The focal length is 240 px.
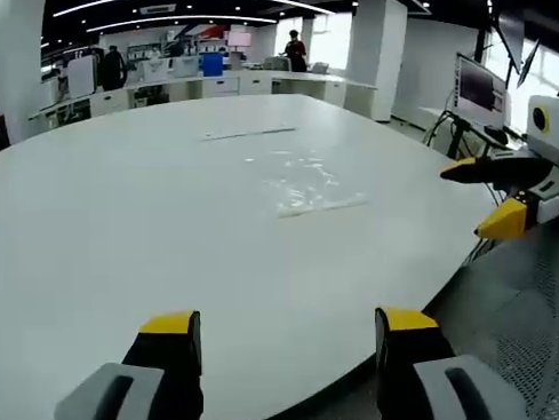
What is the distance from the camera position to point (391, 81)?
140.44 inches

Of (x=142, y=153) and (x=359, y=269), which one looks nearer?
(x=359, y=269)

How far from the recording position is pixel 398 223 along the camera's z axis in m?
0.349

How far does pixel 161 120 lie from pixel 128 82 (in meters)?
1.927

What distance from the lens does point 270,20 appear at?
16.932 ft

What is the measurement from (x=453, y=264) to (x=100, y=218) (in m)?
0.528

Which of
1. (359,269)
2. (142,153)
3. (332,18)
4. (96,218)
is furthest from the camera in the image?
(332,18)

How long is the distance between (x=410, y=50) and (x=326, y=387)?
211.20 inches

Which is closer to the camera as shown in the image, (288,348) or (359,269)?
(288,348)

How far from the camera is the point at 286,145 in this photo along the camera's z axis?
57.3 cm

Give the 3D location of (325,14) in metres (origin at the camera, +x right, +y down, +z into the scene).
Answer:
(1.104, -4.826, 4.477)

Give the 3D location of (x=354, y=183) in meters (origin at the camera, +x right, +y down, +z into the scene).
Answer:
(0.143, -0.049, 0.444)

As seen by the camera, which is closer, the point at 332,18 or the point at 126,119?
the point at 126,119

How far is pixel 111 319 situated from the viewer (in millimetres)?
180

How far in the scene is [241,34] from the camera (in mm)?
4469

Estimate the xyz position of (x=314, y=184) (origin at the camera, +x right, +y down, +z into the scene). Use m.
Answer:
(0.063, -0.045, 0.428)

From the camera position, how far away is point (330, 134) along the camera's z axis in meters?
0.690

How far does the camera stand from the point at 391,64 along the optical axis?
3.362 metres

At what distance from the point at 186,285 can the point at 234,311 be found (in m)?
0.060

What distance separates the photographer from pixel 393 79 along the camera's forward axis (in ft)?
11.660

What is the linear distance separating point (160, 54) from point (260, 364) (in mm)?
7087

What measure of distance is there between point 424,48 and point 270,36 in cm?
399.0

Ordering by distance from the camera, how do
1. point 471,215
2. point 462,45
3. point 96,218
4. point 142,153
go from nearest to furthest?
1. point 96,218
2. point 471,215
3. point 142,153
4. point 462,45
